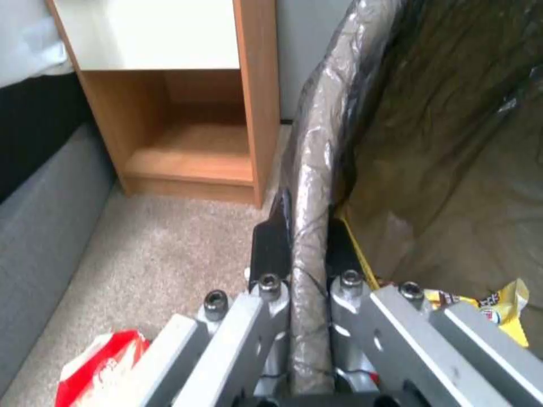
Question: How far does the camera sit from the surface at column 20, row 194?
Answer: 51.0 centimeters

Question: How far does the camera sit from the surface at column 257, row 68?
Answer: 59.2 centimeters

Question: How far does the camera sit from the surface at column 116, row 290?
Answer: 59.0 centimeters

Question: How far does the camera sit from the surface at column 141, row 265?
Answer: 62.4 centimeters

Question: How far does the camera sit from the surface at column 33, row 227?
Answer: 52.1 centimeters

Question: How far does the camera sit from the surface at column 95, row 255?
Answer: 64.9 centimeters

